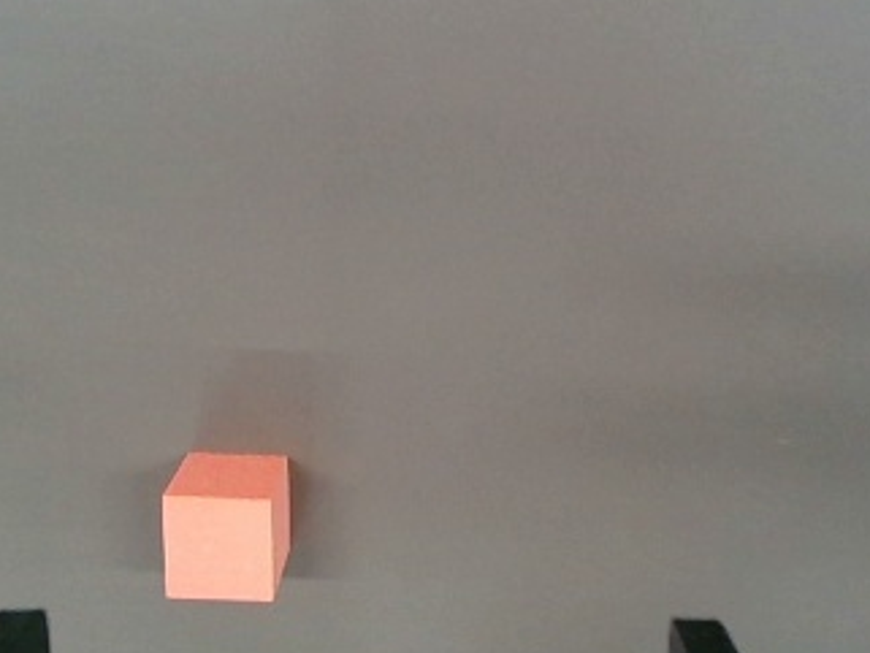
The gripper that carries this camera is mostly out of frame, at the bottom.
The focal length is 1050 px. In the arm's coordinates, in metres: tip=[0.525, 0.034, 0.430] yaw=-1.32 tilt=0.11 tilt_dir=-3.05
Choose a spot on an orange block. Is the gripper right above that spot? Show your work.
Orange block: at (229, 502)
Spot straight below the gripper: (423, 191)
Gap right in the image ≈ -0.108 m
Gap up in the image ≈ -0.163 m
Image right, in the arm's axes = (cos(yaw), sin(yaw)) = (cos(-1.32), sin(-1.32)) = (0.248, -0.969)
Image up, in the arm's axes = (-sin(yaw), cos(yaw)) = (0.969, 0.248)
Move = gap right * image right + gap up * image up = -0.108 * (0.248, -0.969) + (-0.163) * (0.969, 0.248) = (-0.185, 0.064) m
New position = tip + move = (0.525, 0.034) + (-0.185, 0.064) = (0.340, 0.098) m
Distance to move = sqrt((-0.185)^2 + 0.064^2) = 0.196 m
Lined up (within 0.02 m)? 0.196 >= 0.02, so no
